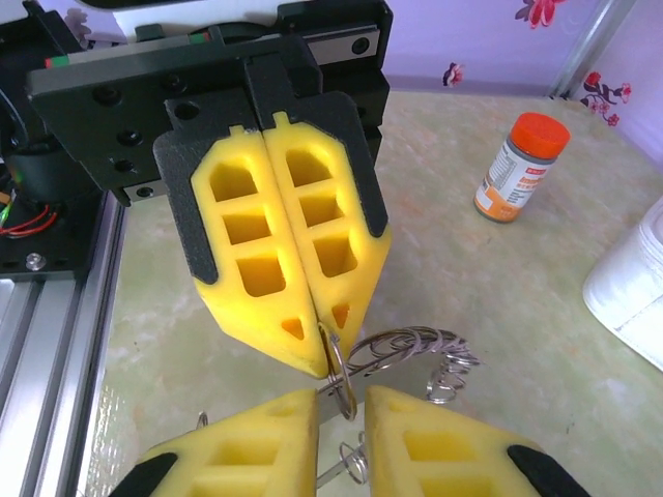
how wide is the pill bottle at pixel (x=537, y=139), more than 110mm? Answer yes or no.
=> no
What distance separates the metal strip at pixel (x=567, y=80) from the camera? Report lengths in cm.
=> I'd say 74.5cm.
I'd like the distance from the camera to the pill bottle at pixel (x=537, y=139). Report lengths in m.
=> Approximately 0.372m.
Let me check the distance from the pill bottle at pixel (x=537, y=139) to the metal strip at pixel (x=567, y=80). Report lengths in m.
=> I get 0.496m.
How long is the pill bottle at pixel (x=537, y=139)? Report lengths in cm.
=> I'd say 11.4cm.
